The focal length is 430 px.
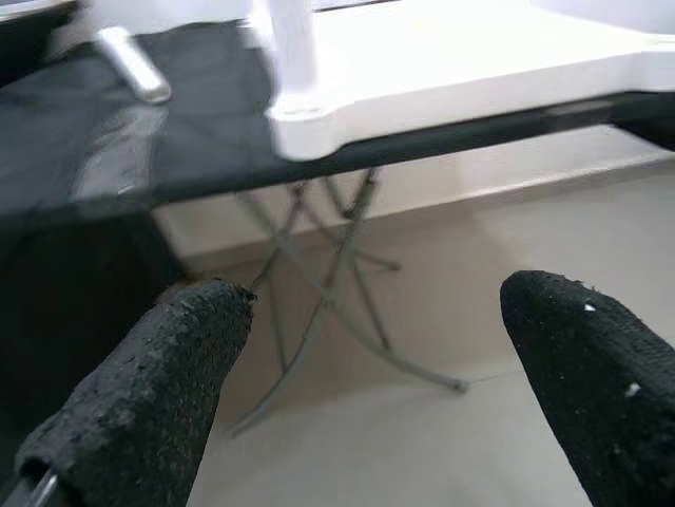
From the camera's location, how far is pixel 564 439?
0.253 ft

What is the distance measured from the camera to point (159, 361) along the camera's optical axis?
65 mm

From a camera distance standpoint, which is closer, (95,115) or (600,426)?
(600,426)

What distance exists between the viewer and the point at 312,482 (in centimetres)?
80.6

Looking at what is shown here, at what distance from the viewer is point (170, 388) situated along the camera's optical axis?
65 mm

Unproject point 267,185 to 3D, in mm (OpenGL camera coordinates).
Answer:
(-64, 59, -369)

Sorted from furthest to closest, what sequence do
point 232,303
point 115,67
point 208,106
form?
point 115,67
point 208,106
point 232,303

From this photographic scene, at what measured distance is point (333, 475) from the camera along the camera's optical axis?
0.813 meters

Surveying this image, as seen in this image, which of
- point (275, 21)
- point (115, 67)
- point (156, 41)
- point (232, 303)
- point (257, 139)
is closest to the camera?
point (232, 303)

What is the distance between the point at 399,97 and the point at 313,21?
0.300 ft

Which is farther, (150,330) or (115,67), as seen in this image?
(115,67)

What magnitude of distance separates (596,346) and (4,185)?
419 millimetres

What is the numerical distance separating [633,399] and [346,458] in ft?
2.836

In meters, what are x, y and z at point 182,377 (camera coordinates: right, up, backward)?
(-0.025, -0.020, -0.068)

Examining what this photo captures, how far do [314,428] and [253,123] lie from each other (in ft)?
2.225

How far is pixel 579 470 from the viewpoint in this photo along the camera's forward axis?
0.239ft

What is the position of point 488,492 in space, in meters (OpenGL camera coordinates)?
(0.270, -0.436, -0.781)

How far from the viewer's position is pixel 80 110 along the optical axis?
485 millimetres

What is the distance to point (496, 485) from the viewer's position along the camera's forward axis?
2.590 ft

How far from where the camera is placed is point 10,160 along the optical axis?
37.5 centimetres

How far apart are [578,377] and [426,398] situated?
0.924 m

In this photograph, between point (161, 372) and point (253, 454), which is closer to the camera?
point (161, 372)

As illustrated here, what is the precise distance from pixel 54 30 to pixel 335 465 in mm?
964
